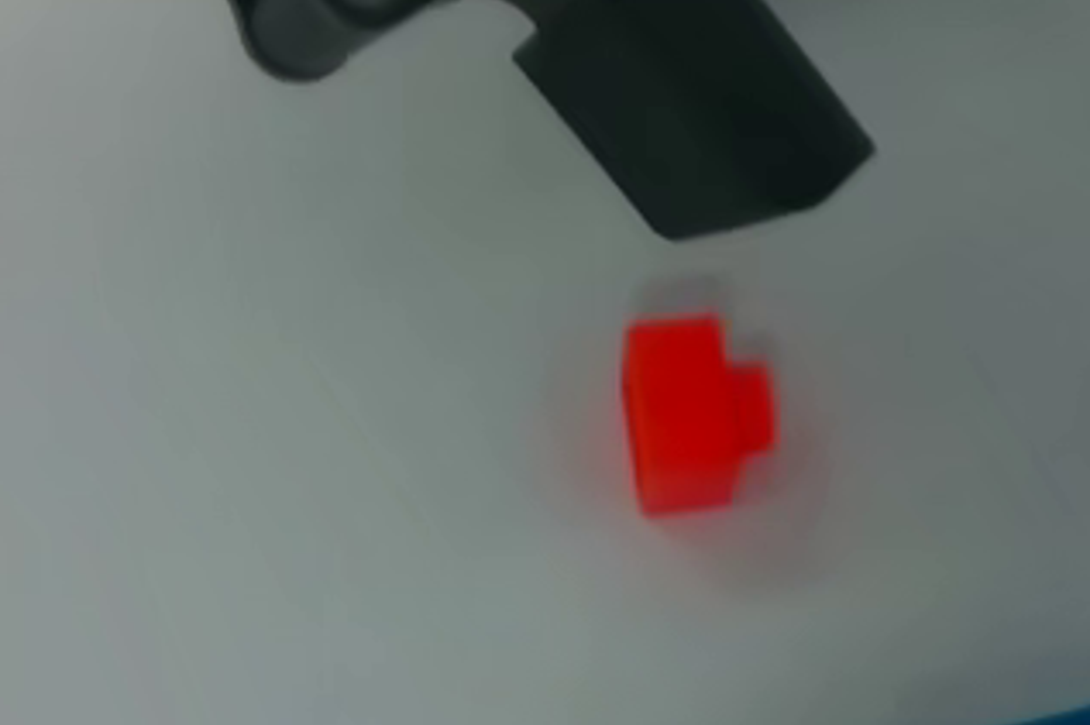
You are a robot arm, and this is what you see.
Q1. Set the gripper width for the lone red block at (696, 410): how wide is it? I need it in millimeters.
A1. 16 millimeters.

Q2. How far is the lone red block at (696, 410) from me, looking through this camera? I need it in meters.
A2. 0.201 meters.

